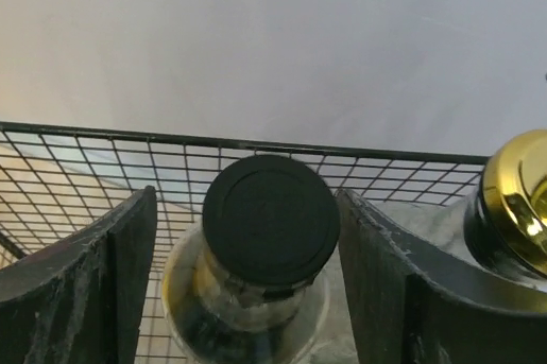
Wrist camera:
Question: Measure the gap from the fingertips to the bottle @ (243,282). Report lengths in meters.
Answer: 0.05

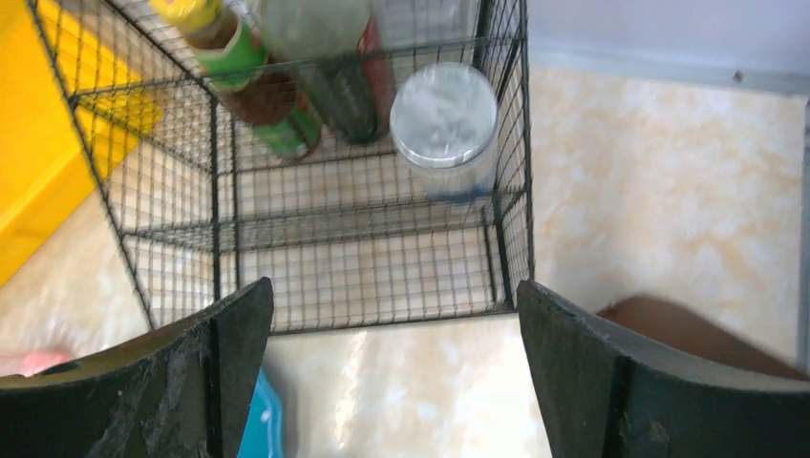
Question: Measure the gap from the fingertips to the silver-capped spice jar. Report lengths in meters.
Answer: 0.11

